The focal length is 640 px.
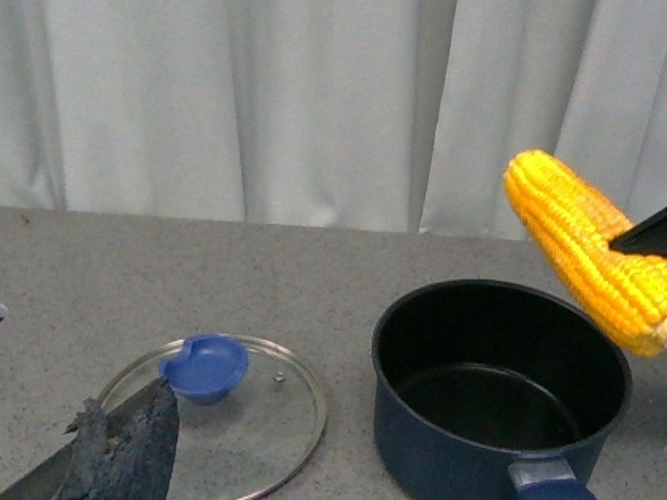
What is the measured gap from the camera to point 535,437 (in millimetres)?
448

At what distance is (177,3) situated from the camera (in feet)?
2.005

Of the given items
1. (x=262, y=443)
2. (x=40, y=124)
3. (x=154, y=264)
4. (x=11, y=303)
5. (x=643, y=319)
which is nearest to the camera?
(x=643, y=319)

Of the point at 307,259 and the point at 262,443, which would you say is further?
the point at 307,259

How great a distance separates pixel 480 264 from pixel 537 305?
0.678 ft

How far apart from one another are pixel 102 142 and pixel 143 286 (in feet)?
0.593

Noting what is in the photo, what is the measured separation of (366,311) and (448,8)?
294 millimetres

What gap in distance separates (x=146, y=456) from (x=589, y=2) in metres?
0.615

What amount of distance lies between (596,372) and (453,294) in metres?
0.117

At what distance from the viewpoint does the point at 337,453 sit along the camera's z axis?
0.442 metres

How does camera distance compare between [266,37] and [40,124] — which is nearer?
[266,37]

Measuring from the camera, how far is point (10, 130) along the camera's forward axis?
707mm

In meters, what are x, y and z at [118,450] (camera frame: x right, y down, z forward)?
(-0.027, 0.025, 0.080)

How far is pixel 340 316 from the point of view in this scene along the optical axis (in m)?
0.581

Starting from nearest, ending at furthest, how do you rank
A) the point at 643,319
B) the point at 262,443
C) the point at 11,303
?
1. the point at 643,319
2. the point at 262,443
3. the point at 11,303

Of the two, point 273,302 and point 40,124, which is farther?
point 40,124

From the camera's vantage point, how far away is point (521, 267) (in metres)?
0.659

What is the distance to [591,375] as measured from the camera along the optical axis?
424 millimetres

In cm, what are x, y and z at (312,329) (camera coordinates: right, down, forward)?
(-1.8, 7.1, 56.4)

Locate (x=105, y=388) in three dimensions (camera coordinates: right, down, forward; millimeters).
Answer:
(-173, 105, 489)

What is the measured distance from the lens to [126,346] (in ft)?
1.784

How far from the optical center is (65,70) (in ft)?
2.172

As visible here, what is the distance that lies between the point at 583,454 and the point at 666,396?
0.646ft
